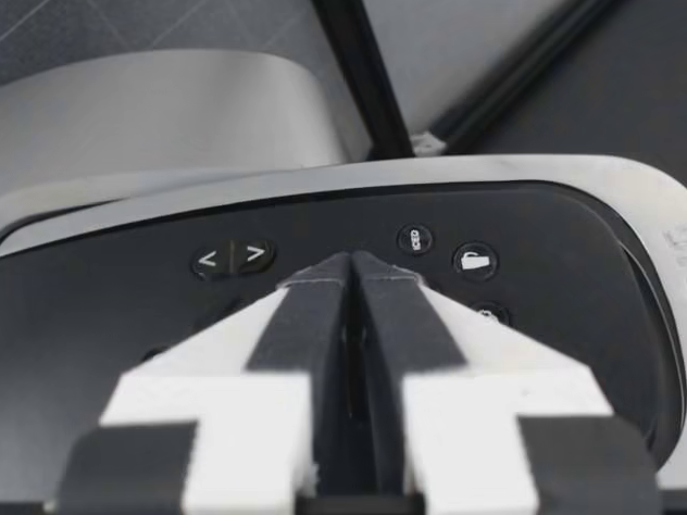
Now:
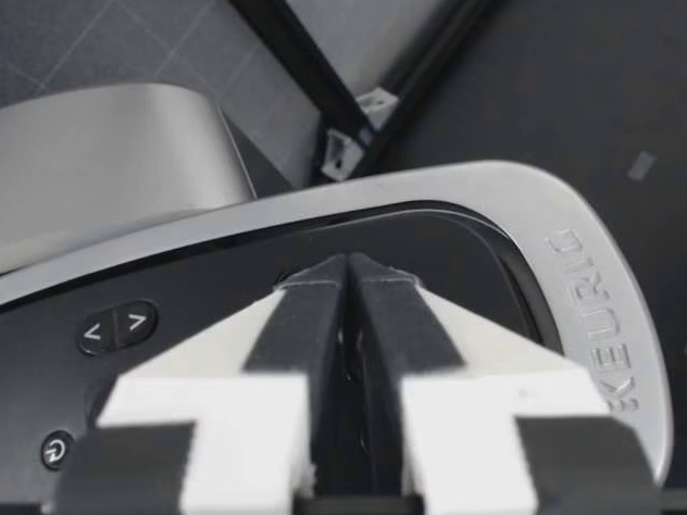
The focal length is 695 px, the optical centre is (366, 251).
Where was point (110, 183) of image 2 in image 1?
[228, 132]
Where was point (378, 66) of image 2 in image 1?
[434, 109]
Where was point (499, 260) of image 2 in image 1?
[618, 244]
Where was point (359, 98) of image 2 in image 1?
[411, 136]
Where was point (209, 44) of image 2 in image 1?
[290, 53]
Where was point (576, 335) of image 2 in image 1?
out of view
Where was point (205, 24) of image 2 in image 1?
[291, 34]
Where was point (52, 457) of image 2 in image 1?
hidden
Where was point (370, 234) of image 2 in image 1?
[496, 202]
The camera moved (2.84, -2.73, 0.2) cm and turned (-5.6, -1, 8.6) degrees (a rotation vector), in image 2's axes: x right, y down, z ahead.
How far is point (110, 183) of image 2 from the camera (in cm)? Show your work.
In image 1: (228, 132)
Lens distortion: small
With the camera's turn undone = (228, 132) rotated by (5.6, 1, -8.6) degrees = (216, 83)
Disparity in x = 216 - 110 = 106 px
Pixels from centre = 216 - 366 = -150 px
Depth = (focal length × move right - pixels from centre × move ahead) / disparity = (695 × 2.84 - (-150) × 0.2) / 106 = (1973.8 - (-30)) / 106 = 2003.8 / 106 = 18.9 cm
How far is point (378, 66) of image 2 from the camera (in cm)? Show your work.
In image 1: (434, 109)
Lens distortion: small
With the camera's turn undone = (434, 109) rotated by (5.6, 1, -8.6) degrees = (420, 27)
Disparity in x = 420 - 378 = 42 px
Pixels from centre = 420 - 366 = 54 px
Depth = (focal length × move right - pixels from centre × move ahead) / disparity = (695 × 2.84 - 54 × 0.2) / 42 = (1973.8 - 10.8) / 42 = 1963 / 42 = 46.7 cm
